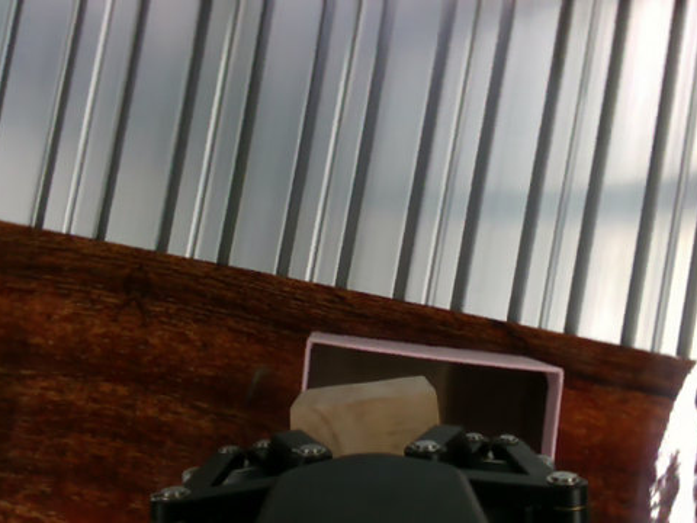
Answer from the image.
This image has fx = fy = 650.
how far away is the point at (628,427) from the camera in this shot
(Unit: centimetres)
44.4 cm or so.

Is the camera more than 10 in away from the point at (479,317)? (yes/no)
Yes

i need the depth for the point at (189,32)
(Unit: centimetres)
It's 44.6 cm away.

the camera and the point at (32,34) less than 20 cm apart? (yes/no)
No

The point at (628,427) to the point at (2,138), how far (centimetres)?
Somewhere around 46.0 cm.

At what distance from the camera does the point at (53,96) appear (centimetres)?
I'd say 44.1 cm.

